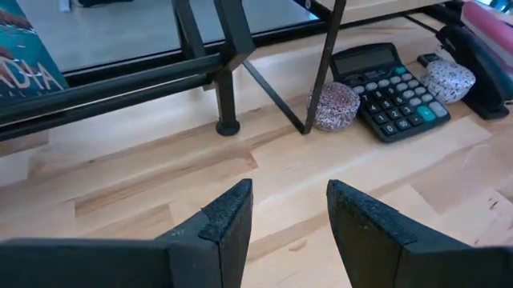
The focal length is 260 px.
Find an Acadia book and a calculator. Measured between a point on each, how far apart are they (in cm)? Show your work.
Acadia book: at (30, 76), depth ≈ 22.6 cm
Calculator: at (401, 111), depth ≈ 33.5 cm
Gap in the image plane ≈ 38.8 cm
Depth gap = 33.5 − 22.6 = 10.9 cm
Straight-line distance = √(gap in the image plane² + depth gap²) = √(38.8² + 10.9²) = 40.3 cm
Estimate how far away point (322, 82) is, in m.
0.268
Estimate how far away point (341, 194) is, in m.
0.087
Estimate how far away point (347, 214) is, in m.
0.082
